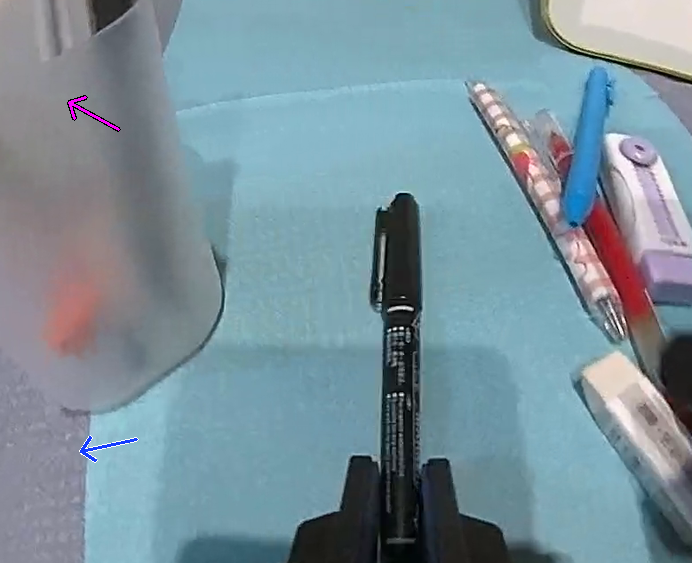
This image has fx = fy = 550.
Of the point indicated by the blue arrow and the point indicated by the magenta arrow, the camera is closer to the point indicated by the magenta arrow.
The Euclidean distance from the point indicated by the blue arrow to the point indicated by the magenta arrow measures 9.3 cm.
